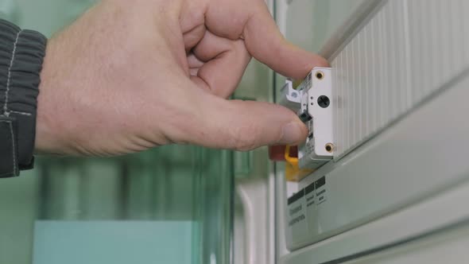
The range from the camera to the terminal block at pixel (313,115) is 43cm.
Pixel (214,220) has a depth from the camera of 53cm.
The distance between the lens and pixel (264,36) is 43cm.
The direct distance between the terminal block at pixel (313,115) and pixel (264,36) works out to 5cm.
Measured from the camera, pixel (381,176) is 37cm away.
The scene depth at pixel (404,123) is 36cm.
